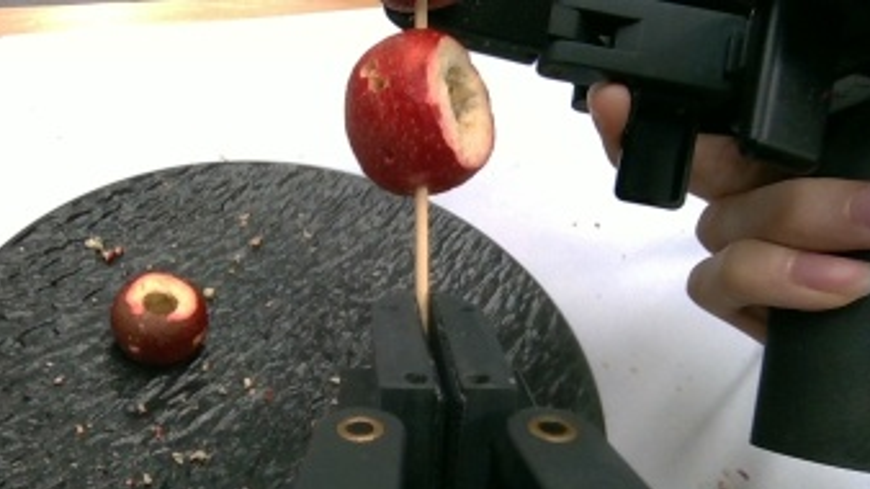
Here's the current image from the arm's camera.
**Question:** width of the red cored fruit located at column 158, row 307 in inches?
**Answer:** approximately 1.1 inches

**Question:** Ranking the red cored fruit located at column 158, row 307 and the crumb-strewn black plate by distance from the camera, which comes out farther?
**Answer:** the red cored fruit

